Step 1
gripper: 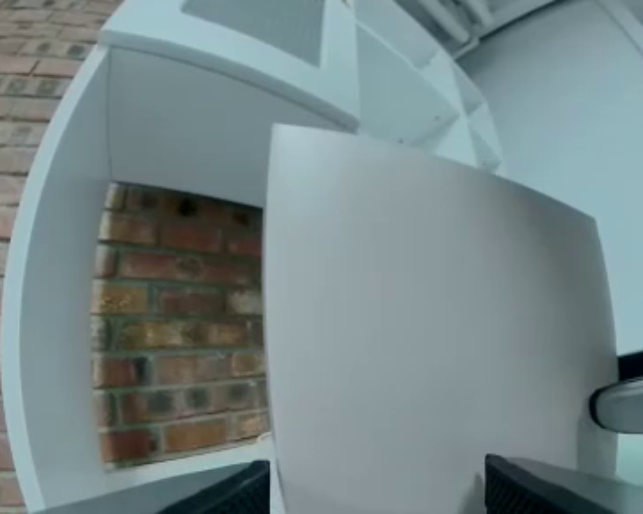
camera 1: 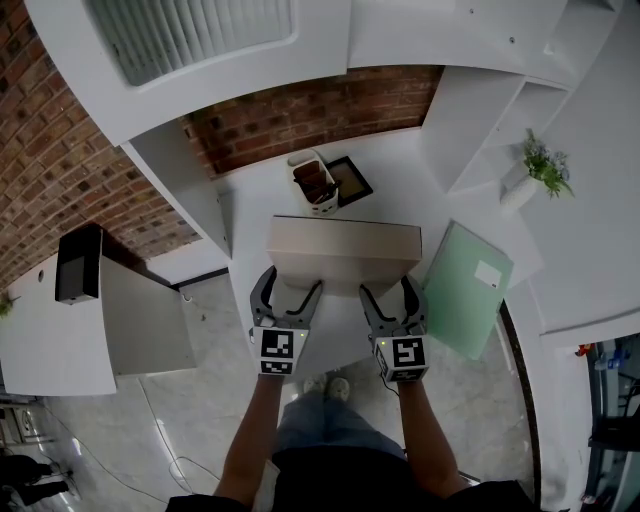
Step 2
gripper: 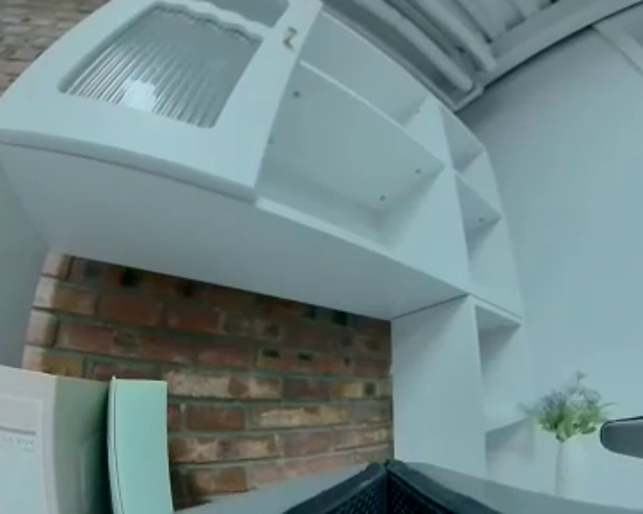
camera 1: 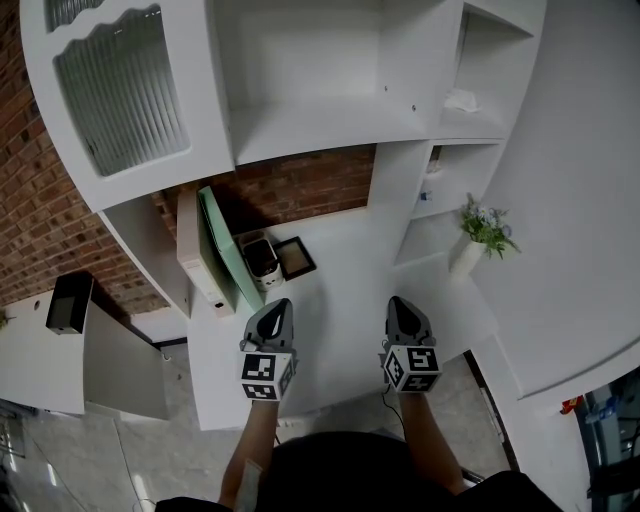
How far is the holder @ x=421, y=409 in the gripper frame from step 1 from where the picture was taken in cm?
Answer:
Depth: 7.9cm.
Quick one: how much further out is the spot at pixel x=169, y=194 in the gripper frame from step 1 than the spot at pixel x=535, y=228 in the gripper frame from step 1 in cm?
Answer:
It's 38.4cm farther away.
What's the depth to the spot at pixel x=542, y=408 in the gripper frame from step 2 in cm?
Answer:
Somewhere near 38.8cm.
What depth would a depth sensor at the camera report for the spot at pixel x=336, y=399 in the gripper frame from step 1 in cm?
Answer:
Its depth is about 7.8cm.
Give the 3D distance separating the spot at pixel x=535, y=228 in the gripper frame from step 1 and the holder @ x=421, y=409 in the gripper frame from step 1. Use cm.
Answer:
About 11.9cm, straight-line.
